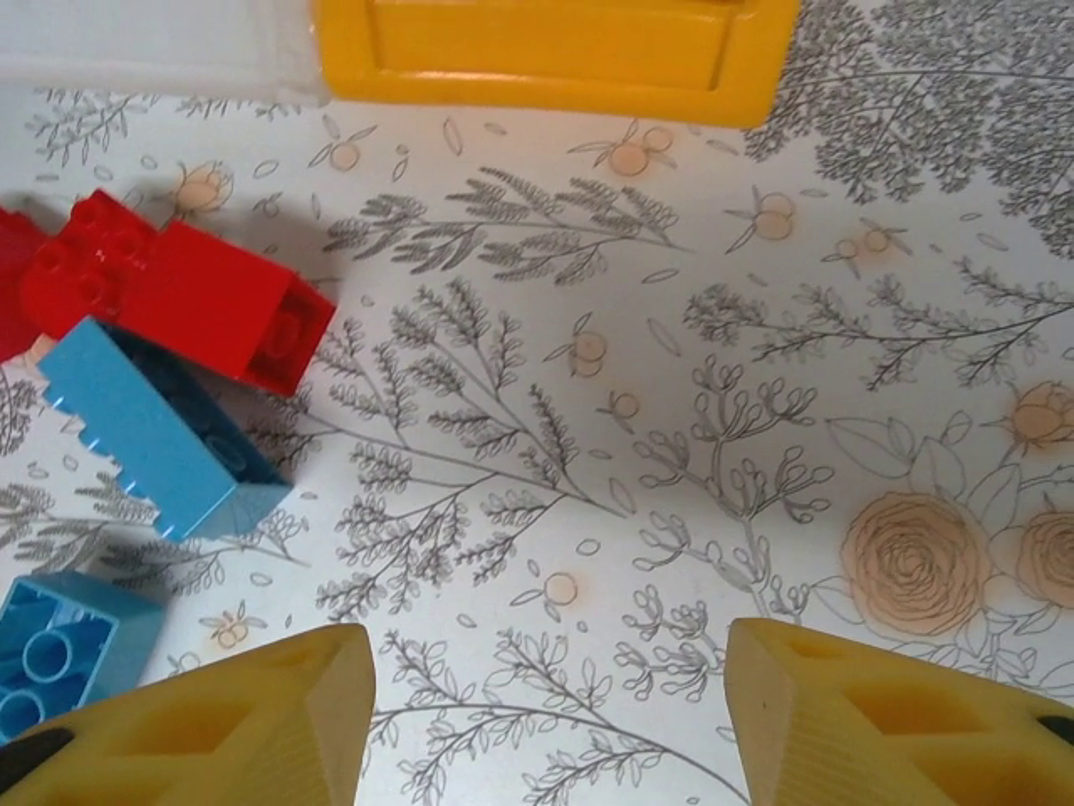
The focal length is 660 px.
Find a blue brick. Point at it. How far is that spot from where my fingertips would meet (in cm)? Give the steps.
Where the fingertips would meet: pixel (550, 652), depth: about 9.3 cm
Blue brick: pixel (185, 457), depth: about 16.2 cm
Forward = object depth - fingertip depth = 16.2 - 9.3 = 6.9 cm
Right of the fingertips: about -9.0 cm
Down from the fingertips: about -2.2 cm
Total distance = sqrt(forward^2 + right^2 + down^2) = sqrt(6.9^2 + (-9.0)^2 + (-2.2)^2) = 11.6 cm
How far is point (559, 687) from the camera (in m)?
0.18
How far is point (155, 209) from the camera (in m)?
0.21
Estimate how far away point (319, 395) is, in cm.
19.6
